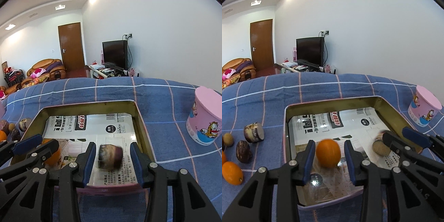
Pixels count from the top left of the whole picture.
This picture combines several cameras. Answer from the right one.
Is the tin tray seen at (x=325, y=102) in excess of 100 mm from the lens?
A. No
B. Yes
B
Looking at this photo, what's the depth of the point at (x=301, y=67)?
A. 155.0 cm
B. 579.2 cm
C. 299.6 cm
A
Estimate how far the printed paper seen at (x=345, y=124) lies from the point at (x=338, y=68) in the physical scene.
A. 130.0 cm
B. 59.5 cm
A
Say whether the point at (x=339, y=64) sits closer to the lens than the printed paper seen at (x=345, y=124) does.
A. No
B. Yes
A
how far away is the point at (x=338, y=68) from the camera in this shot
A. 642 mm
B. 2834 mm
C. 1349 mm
C
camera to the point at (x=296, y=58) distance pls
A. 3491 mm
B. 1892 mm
B
